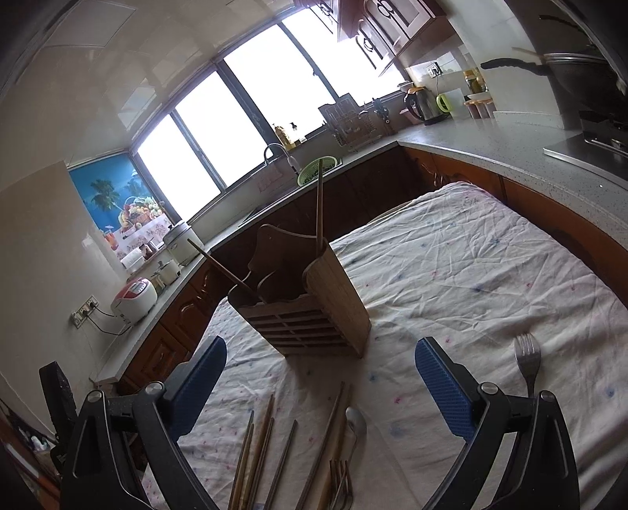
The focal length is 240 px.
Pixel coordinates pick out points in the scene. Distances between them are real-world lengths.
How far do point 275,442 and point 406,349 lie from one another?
197 mm

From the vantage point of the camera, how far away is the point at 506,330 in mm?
193

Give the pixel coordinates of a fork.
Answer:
(527, 359)

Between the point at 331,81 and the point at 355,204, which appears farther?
the point at 331,81

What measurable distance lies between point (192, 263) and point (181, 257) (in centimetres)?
16.6

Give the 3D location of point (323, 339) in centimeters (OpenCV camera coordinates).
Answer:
(0.6, 8.8, 29.2)

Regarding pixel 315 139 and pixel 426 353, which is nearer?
pixel 426 353

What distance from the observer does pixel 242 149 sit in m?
1.93

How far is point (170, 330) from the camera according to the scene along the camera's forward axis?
106.1cm

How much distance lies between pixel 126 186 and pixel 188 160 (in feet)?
2.33

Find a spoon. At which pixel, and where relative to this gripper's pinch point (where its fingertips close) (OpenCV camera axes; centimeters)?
(355, 425), offset (3.7, 12.8, 8.5)

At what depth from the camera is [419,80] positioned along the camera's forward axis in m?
1.33

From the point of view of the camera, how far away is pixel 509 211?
32.1 cm

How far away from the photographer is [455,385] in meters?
0.07

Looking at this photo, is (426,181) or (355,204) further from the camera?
(355,204)

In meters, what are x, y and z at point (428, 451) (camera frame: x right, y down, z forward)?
(0.096, 0.160, 0.152)

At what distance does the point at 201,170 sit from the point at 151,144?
74.0cm

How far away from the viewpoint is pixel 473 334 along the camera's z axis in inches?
8.58

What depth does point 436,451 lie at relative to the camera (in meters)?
0.15
